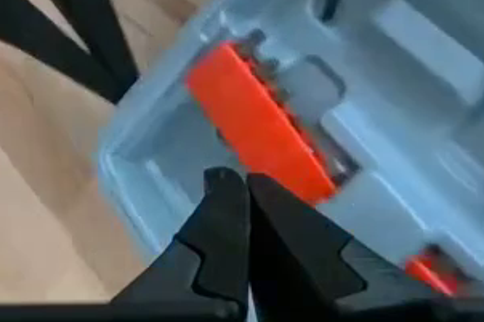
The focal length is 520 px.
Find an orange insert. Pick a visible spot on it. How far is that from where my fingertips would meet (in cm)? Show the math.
Where the fingertips would meet: pixel (251, 196), depth ≈ 10.9 cm
Orange insert: pixel (258, 124), depth ≈ 14.1 cm
Forward = object depth − fingertip depth = 14.1 − 10.9 = 3.2 cm
Right of the fingertips ≈ 0.5 cm
Down from the fingertips ≈ -1.4 cm
Total distance = √(forward² + right² + down²) = √(3.2² + 0.5² + (-1.4)²) = 3.5 cm
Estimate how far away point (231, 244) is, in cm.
7.2
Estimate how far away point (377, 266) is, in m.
0.07
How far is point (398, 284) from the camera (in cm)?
6.2
